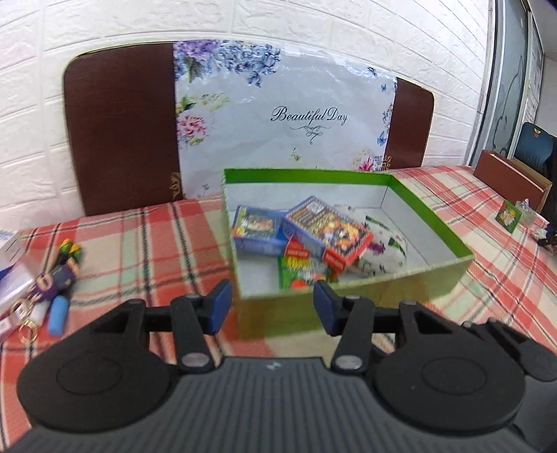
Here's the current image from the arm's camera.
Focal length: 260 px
What's the front-to-back distance from the floral white pouch at (383,244) to the floral board at (279,118), relative to the camera? In mm, please. Close to 136 millimeters.
please estimate depth for the green box at (432,223)
In mm, please. About 315 millimeters from the camera.
Camera distance of the blue cylinder at (57,315)? In mm, please. It's roughly 180 millimeters from the lens.
Say how much deeper the spot at pixel (59,191) sits than the larger blue-and-red pack at (327,232). In mm, please. 46 millimeters more distance.
distance from the floral white pouch at (383,244) to the plaid-covered desk at (146,258)? In mm, please. About 277 millimeters apart.
distance from camera to the plaid-covered desk at (146,258)? In mm, please. Somewhere near 283 millimeters.
If I'm looking through this camera, how far away is the spot at pixel (421,54)? In mm, please. It's about 502 millimeters away.
What's the camera-distance offset of the spot at pixel (100,199) beyond the blue card pack at (259,232)? In mm, please. 64 millimeters more distance.
